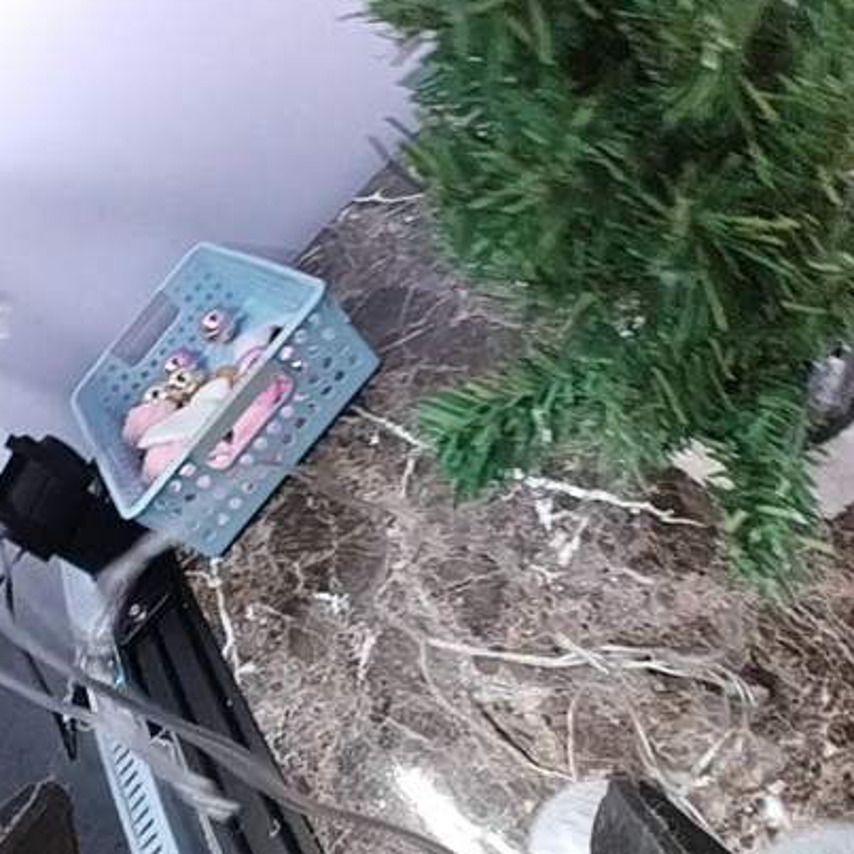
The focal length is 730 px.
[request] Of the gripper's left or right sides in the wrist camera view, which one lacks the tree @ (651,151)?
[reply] left
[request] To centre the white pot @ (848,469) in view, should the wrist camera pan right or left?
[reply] right
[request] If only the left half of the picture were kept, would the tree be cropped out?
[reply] yes
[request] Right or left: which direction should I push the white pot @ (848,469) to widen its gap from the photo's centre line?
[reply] right
